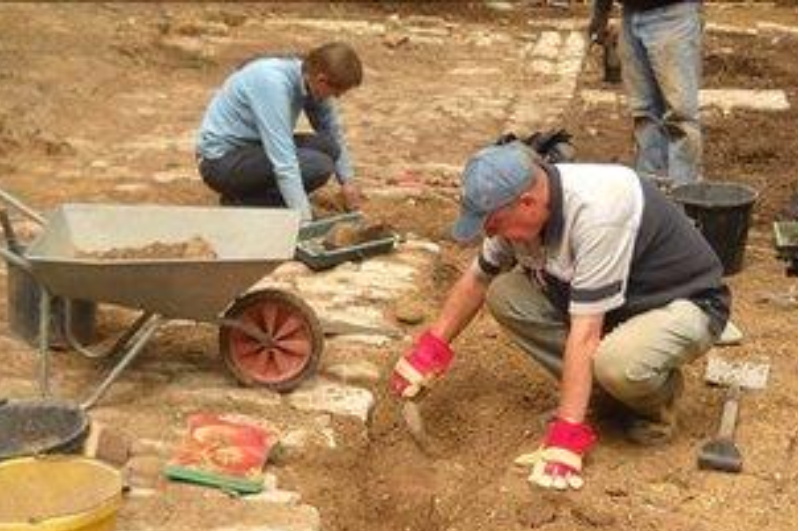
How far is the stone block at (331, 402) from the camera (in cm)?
540.8
